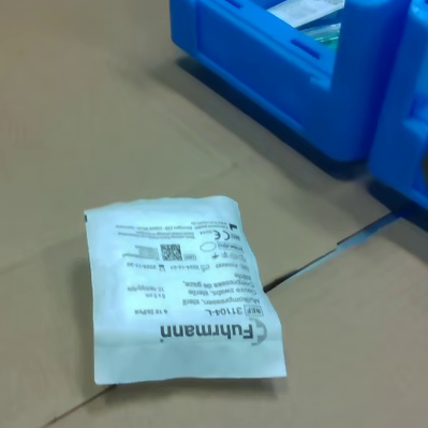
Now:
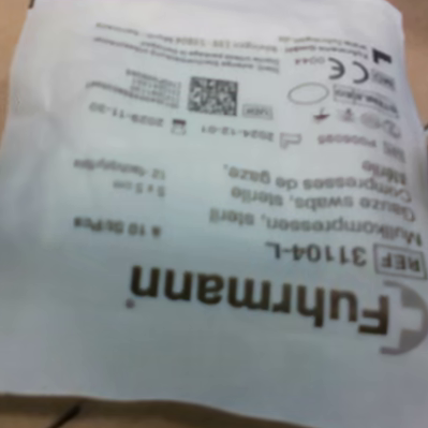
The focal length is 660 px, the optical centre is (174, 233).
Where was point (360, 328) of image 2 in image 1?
[243, 337]
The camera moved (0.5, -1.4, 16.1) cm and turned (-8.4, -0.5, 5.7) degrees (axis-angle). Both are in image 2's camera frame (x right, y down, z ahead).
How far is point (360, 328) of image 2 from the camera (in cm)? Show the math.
Match in image 1: (243, 337)
Lens distortion: small
Without the rotation = (243, 337) rotated by (8.4, 0.5, -5.7) degrees = (253, 232)
Parallax in x = 253 - 360 = -107 px
Pixels from centre = 253 - 174 = 79 px
Depth = (focal length × move right - pixels from centre × move ahead) / parallax = (660 × 0.5 - 79 × 16.1) / (-107) = (330 - 1271.9) / (-107) = -941.9 / (-107) = 8.8 cm
